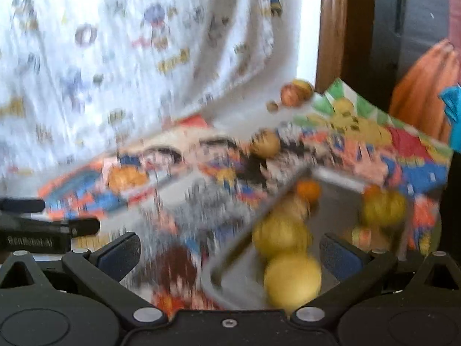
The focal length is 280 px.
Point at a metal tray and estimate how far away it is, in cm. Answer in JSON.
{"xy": [238, 246], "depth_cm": 32.4}
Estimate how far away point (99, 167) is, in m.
0.47
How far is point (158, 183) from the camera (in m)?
0.44
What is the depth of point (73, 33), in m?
0.33
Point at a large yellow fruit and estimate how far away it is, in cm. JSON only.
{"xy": [292, 278], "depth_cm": 24.3}
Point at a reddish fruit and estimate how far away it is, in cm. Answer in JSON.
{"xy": [292, 94], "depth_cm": 68.5}
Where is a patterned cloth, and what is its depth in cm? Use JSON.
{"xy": [97, 23], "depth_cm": 34.7}
